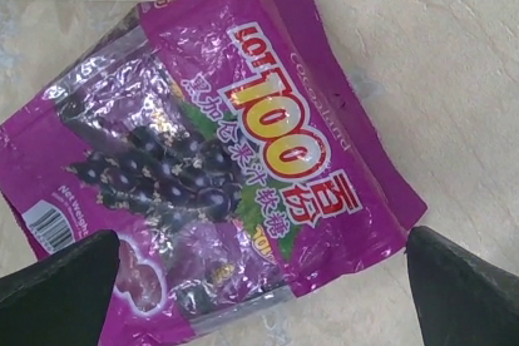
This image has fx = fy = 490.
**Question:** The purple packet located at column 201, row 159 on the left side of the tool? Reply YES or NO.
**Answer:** YES

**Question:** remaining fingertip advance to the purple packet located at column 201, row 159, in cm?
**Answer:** Still 5.3 centimeters.

